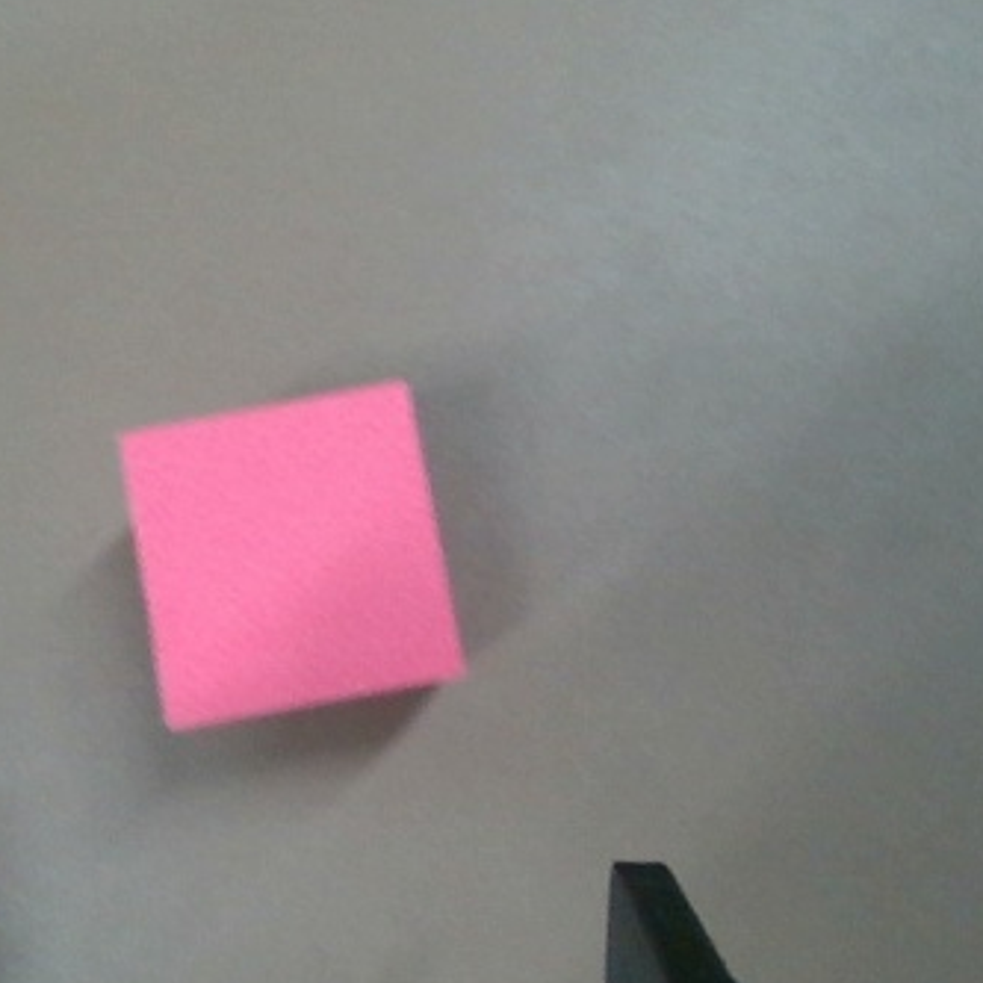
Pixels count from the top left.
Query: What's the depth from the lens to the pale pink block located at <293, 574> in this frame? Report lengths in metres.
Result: about 0.221 m
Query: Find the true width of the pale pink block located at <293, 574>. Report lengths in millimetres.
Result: about 58 mm
